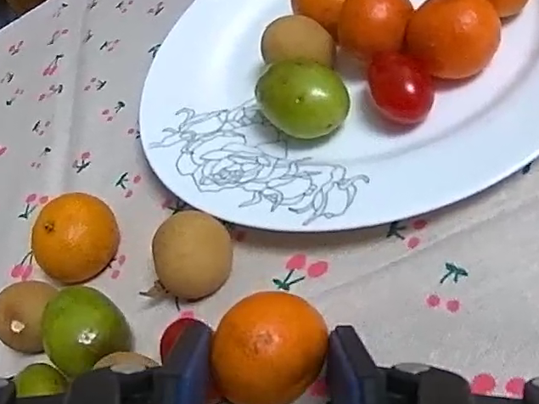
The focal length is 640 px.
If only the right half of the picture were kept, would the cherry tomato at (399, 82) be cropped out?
No.

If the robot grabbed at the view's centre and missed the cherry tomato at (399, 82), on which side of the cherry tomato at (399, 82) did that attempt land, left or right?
Left.

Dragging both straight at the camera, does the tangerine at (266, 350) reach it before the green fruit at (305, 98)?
Yes.

